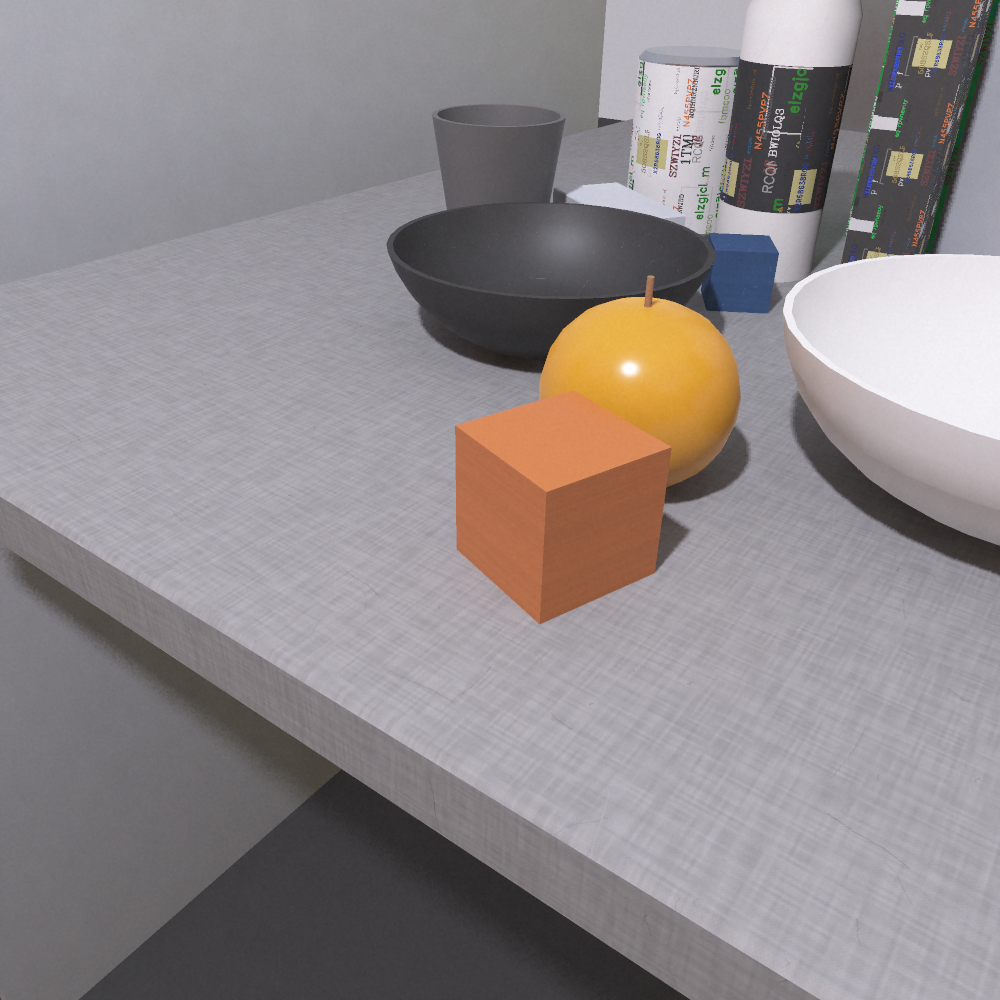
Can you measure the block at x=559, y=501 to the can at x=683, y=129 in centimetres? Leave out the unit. 40.5
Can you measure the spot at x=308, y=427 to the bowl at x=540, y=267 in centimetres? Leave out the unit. 19.1
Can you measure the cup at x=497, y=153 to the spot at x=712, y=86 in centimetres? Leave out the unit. 14.9
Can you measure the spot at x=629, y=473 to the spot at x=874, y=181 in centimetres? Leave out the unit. 30.9
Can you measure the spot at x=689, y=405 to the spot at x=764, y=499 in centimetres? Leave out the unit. 5.8
